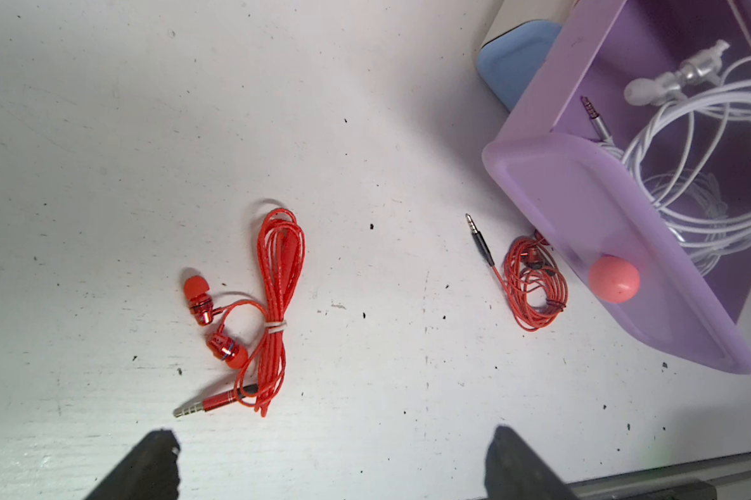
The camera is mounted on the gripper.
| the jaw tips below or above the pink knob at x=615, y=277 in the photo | Below |
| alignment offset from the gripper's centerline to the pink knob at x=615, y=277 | Right: 150 mm, then down: 45 mm |
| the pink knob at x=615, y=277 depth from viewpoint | 226 mm |
